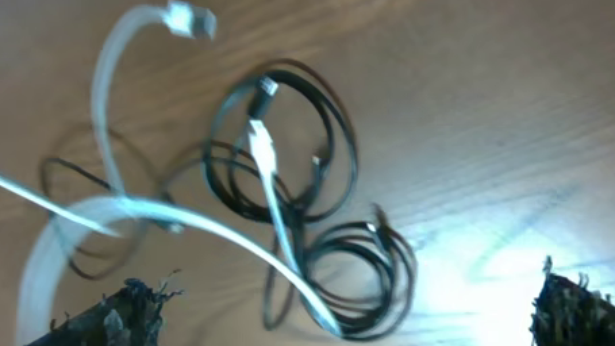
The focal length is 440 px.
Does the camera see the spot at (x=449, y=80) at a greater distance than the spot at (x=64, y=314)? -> Nope
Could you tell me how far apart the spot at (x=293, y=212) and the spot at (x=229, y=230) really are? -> 7 cm
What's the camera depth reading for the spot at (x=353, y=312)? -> 40 cm
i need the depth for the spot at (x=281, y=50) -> 38 cm
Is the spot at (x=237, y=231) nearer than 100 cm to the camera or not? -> Yep
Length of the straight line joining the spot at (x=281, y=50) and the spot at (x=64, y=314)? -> 42 cm
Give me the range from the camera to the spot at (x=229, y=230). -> 43 cm
